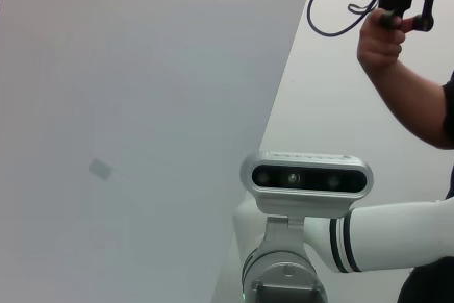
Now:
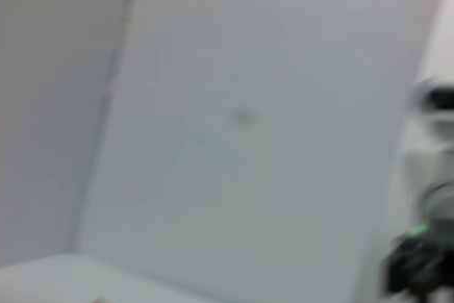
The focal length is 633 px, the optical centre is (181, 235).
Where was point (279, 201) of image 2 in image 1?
[115, 262]
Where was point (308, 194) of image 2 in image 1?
[143, 255]
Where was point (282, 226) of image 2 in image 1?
[119, 286]
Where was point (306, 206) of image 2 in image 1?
[141, 267]
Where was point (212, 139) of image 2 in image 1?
[48, 199]
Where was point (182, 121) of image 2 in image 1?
[17, 180]
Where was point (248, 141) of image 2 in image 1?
[84, 202]
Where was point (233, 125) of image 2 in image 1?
[69, 186]
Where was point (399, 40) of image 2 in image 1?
[223, 114]
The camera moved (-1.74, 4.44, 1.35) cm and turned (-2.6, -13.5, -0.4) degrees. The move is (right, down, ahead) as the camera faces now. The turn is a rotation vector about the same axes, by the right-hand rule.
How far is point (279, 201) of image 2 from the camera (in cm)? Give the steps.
Same point in image 1: (115, 262)
Lens distortion: small
Without the rotation = (115, 262) rotated by (2.6, 13.5, 0.4) degrees = (265, 233)
Shift in y = 233 - 201 = 32 px
Pixels from centre = 233 - 235 = -2 px
Depth = (focal length × move down - pixels from centre × move ahead) / shift = (633 × 4.44 - (-2) × 1.35) / 32 = (2810.52 - (-2.7)) / 32 = 2813.22 / 32 = 87.9 cm
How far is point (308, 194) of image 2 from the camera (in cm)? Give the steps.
Same point in image 1: (143, 255)
Lens distortion: small
Without the rotation = (143, 255) rotated by (2.6, 13.5, 0.4) degrees = (293, 226)
Shift in y = 226 - 194 = 32 px
Pixels from centre = 226 - 235 = -9 px
Depth = (focal length × move down - pixels from centre × move ahead) / shift = (633 × 4.44 - (-9) × 1.35) / 32 = (2810.52 - (-12.15)) / 32 = 2822.67 / 32 = 88.2 cm
